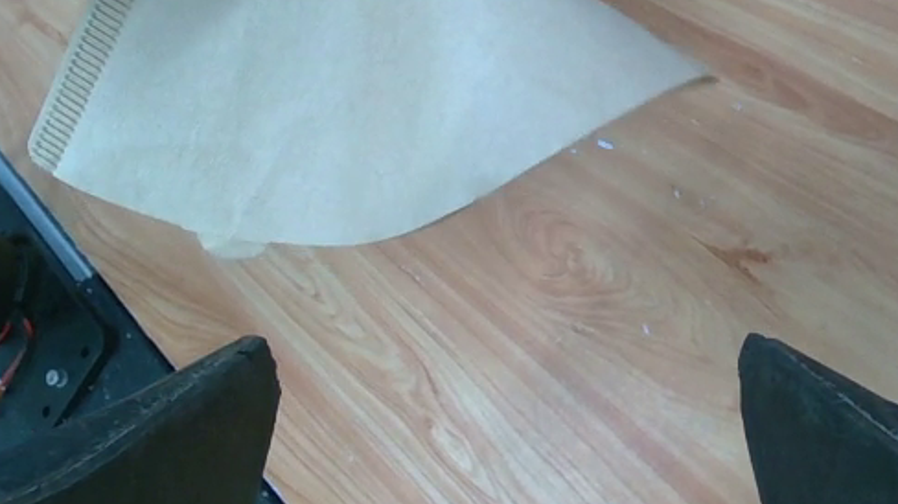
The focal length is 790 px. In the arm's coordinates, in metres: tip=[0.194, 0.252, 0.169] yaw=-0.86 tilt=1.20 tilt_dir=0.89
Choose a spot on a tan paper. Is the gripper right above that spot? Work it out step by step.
Tan paper: at (319, 78)
Where the gripper would land: (681, 420)
Offset right in the image ≈ -0.028 m
Offset up in the image ≈ 0.057 m
Image right, in the arm's axes = (cos(yaw), sin(yaw)) = (cos(-0.86), sin(-0.86)) = (0.652, -0.758)
Image up, in the arm's axes = (-sin(yaw), cos(yaw)) = (0.758, 0.652)
Move = offset right · image right + offset up · image up = -0.028 · (0.652, -0.758) + 0.057 · (0.758, 0.652) = (0.025, 0.058) m
New position = tip + move = (0.194, 0.252) + (0.025, 0.058) = (0.219, 0.310) m
Distance to move = √(0.025² + 0.058²) = 0.063 m
Lined up (within 0.02 m)? 0.063 ≥ 0.02, so no
